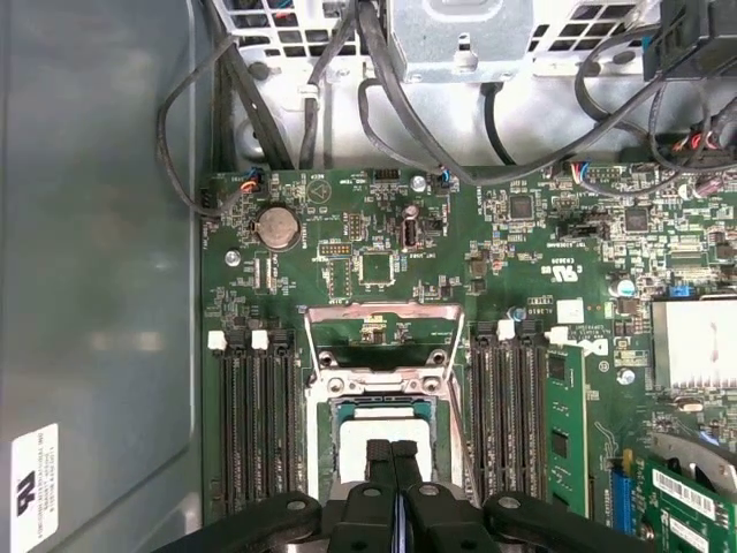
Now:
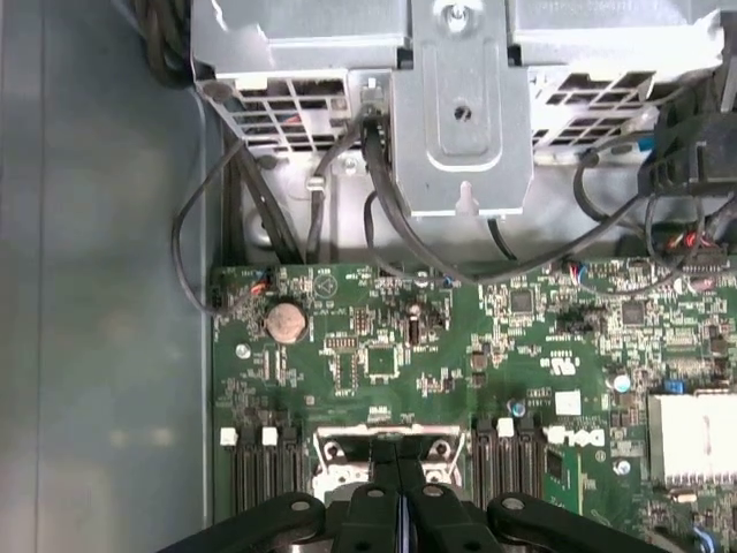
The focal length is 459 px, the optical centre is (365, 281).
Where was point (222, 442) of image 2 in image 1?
[210, 347]
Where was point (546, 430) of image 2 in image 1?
[548, 333]
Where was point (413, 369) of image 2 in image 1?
[410, 276]
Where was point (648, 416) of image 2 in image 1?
[653, 324]
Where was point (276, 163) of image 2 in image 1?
[269, 72]
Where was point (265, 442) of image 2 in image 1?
[255, 346]
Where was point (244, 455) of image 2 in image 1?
[233, 361]
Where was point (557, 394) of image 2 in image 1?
[559, 302]
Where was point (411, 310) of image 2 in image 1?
[408, 211]
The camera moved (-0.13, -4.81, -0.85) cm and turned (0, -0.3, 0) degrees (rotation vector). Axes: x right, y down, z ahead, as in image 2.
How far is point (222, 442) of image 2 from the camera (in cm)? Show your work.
In image 1: (210, 347)
Lens distortion: small
Corrected for the turn = (210, 347) rotated by (0, 0.3, 0) degrees = (213, 347)
Parallax in y = 347 - 442 = -95 px
Pixels from centre = 347 - 281 = 66 px
Depth = (focal length · move down - pixels from centre · move ahead) / parallax = (459 · (-4.81) - 66 · (-0.85)) / (-95) = (-2207.79 - (-56.1)) / (-95) = -2151.69 / (-95) = 22.6 cm
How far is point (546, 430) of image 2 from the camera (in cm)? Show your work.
In image 1: (548, 333)
Lens distortion: small
Corrected for the turn = (548, 333) rotated by (0, 0.3, 0) degrees = (551, 333)
Parallax in y = 333 - 430 = -97 px
Pixels from centre = 333 - 281 = 52 px
Depth = (focal length · move down - pixels from centre · move ahead) / parallax = (459 · (-4.81) - 52 · (-0.85)) / (-97) = (-2207.79 - (-44.2)) / (-97) = -2163.59 / (-97) = 22.3 cm
